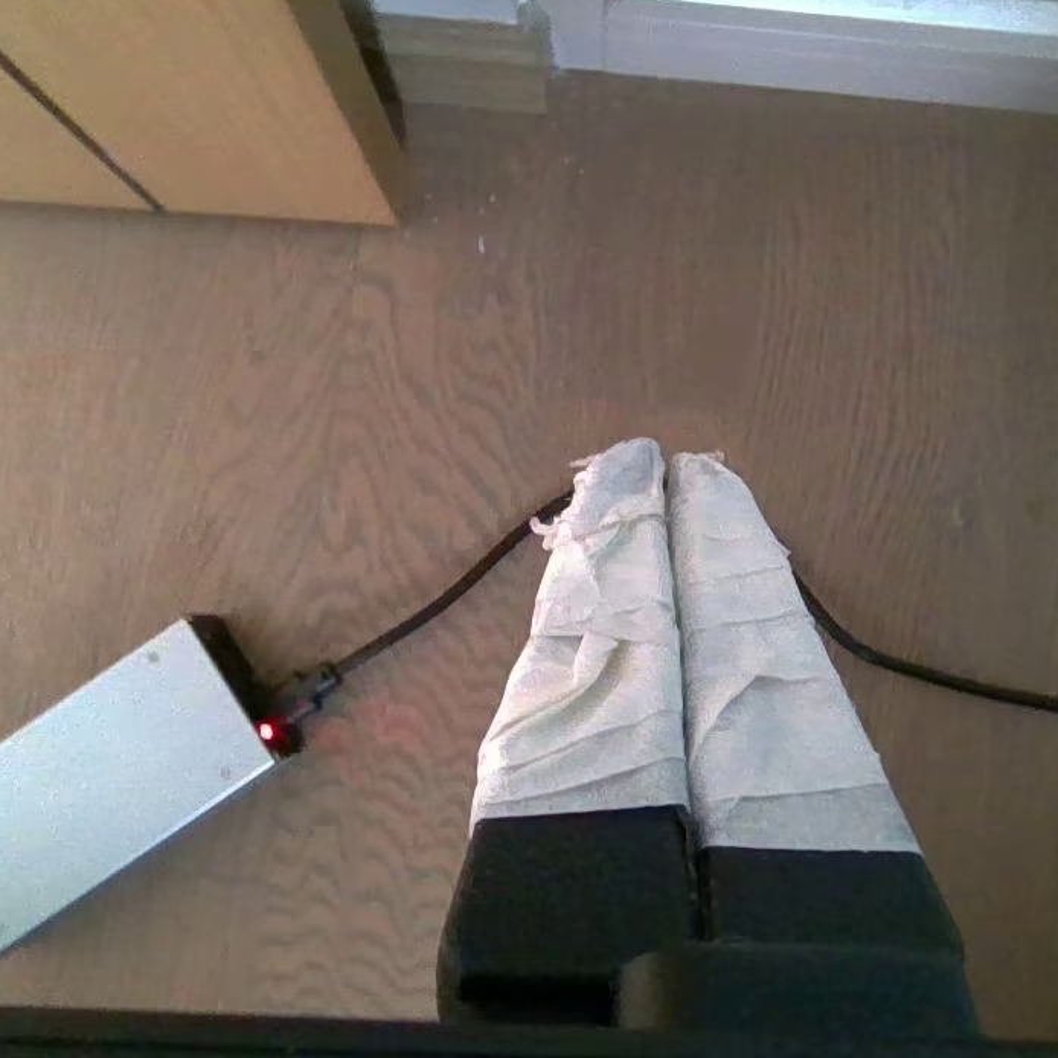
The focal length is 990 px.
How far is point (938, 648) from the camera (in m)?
0.609
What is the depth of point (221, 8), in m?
0.408
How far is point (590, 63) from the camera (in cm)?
64.8
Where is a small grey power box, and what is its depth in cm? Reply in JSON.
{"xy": [142, 750], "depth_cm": 56.2}
